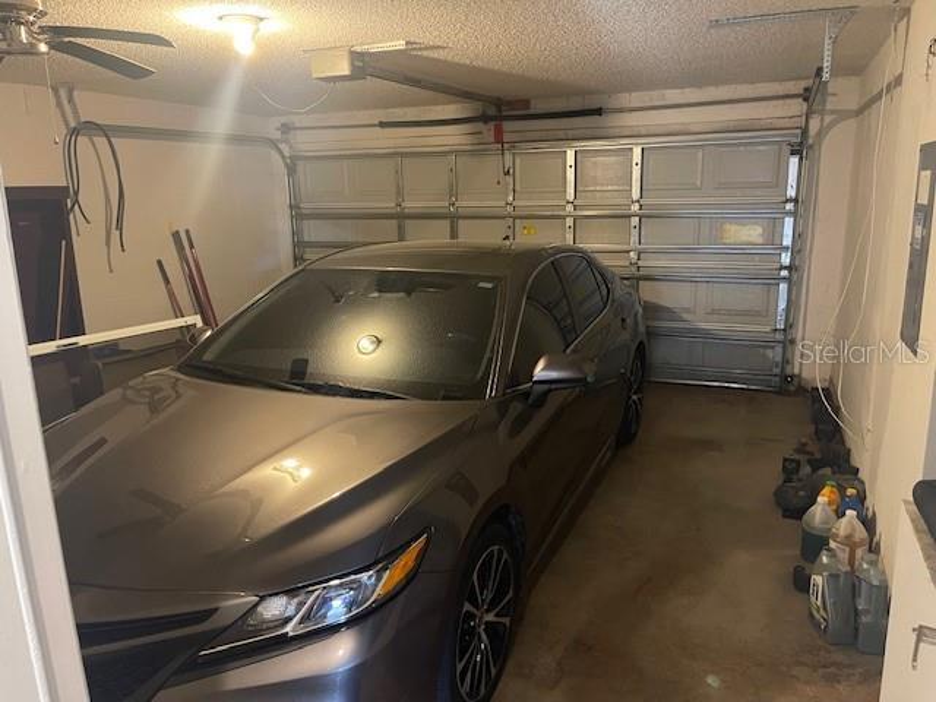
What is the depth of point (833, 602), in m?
2.584
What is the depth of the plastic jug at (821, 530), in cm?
307.6
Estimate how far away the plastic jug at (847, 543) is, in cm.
275.2
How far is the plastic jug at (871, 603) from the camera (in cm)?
252.9
